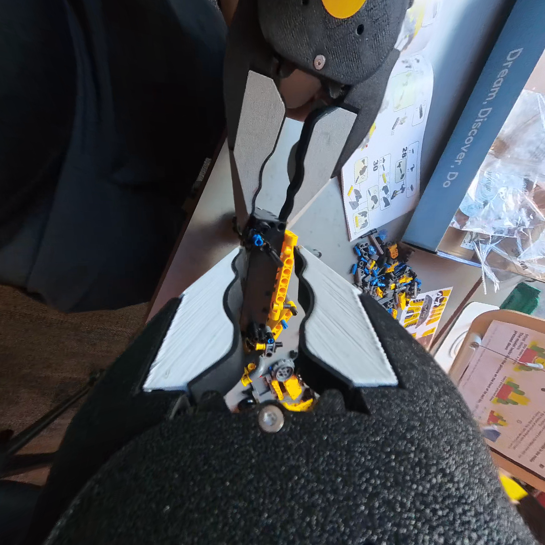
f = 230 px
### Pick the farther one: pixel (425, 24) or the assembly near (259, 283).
pixel (425, 24)

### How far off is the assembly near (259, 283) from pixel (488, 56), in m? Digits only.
0.413

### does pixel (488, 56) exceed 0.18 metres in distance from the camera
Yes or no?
yes

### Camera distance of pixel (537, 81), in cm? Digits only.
26.1

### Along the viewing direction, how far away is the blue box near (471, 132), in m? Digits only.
0.282

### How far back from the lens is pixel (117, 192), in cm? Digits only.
29.2

